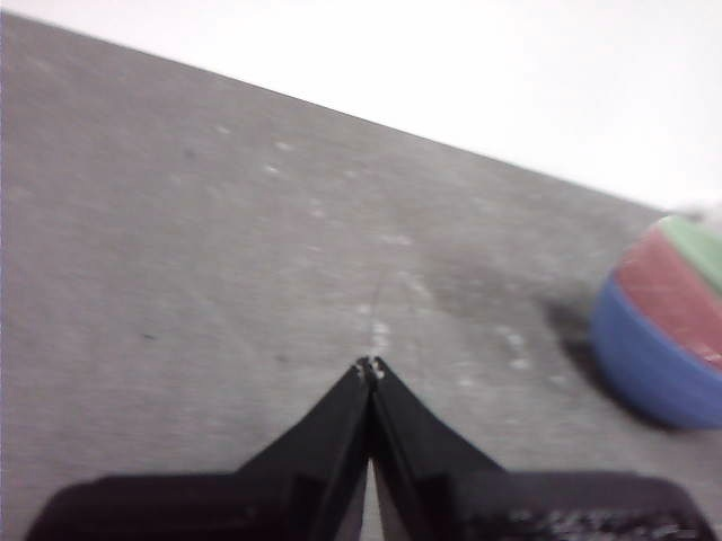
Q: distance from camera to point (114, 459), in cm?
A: 22.0 centimeters.
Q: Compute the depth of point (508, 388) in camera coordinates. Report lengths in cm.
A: 36.3 centimeters.
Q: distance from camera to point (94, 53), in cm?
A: 60.9 centimeters.
